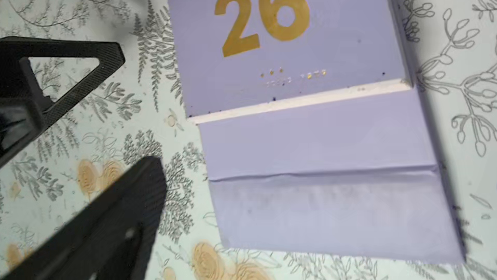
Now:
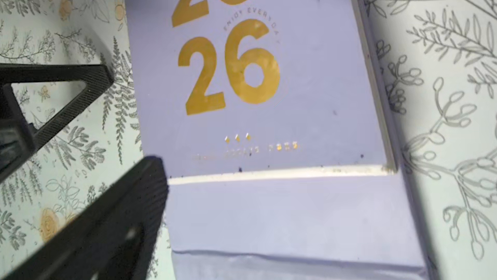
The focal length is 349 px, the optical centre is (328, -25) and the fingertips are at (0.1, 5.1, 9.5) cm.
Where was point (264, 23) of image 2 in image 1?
out of view
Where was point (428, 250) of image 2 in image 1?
[439, 153]
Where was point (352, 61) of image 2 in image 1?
out of view
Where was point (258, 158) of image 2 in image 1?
[291, 87]
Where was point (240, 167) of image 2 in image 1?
[274, 96]
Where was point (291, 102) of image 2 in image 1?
[320, 36]
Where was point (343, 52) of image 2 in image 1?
out of view
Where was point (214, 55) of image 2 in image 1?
[249, 2]
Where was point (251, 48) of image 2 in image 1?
out of view
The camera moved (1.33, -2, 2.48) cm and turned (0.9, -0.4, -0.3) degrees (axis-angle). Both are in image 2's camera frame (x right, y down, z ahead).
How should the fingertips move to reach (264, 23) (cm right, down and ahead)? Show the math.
In image 1: out of view, so can't triangulate
Depth by eye ≈ 16.3 cm
Right of the camera = (x - centre x) × depth / focal length = (264 - 328) × 16.3 / 349 = -3.0 cm
Down from the camera = (y - centre y) × depth / focal length = (23 - (-25)) × 16.3 / 349 = 2.2 cm
Offset = (right, down, depth) - fingertips = (-3.0, 2.2, 16.3) - (0.1, 5.1, 9.5) = (-3.1, -2.9, 6.8) cm
Between the fingers? no
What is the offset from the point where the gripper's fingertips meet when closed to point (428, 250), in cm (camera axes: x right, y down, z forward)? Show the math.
In image 1: (439, 153)
Lens distortion: small
With the camera's turn undone = (439, 153) rotated by (-0.9, 0.4, 0.3) degrees = (442, 161)
Parallax in y = 161 - 250 = -89 px
Pixels from centre = 161 - (-25) = 186 px
Depth = (focal length × move down - pixels from centre × move ahead) / parallax = (349 × (-2) - 186 × 2.48) / (-89) = (-698 - 461.28) / (-89) = -1159.28 / (-89) = 13.0 cm
Right of the camera ≈ 3.7 cm
Down from the camera ≈ 9.6 cm
Offset = (right, down, depth) - fingertips = (3.7, 9.6, 13.0) - (0.1, 5.1, 9.5) = (3.6, 4.5, 3.5) cm
Between the fingers? no
